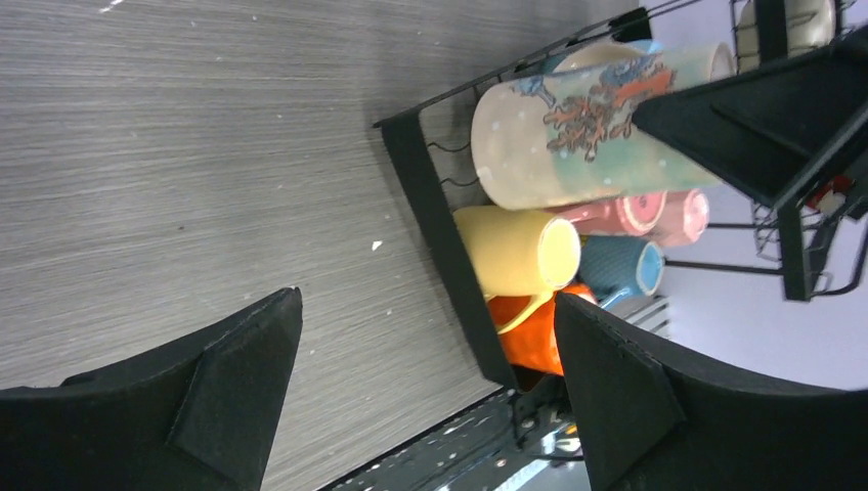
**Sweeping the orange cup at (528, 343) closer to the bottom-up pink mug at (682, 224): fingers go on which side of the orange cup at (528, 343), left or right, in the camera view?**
Left

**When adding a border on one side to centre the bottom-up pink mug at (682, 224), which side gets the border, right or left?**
Right

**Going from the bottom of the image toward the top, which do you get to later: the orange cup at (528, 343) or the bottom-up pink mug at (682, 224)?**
The bottom-up pink mug

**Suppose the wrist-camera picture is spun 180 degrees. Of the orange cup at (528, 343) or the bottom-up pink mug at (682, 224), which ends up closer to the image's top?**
The orange cup

